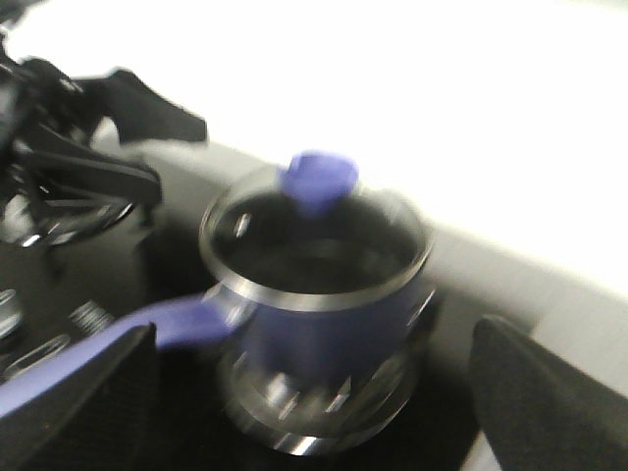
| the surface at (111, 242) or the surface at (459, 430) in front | surface at (459, 430) |
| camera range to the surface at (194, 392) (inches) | 17 |
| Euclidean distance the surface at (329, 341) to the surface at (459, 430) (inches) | 6 |
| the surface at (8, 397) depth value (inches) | 9 |
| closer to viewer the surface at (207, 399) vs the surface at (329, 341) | surface at (329, 341) |
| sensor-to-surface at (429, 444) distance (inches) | 15 |
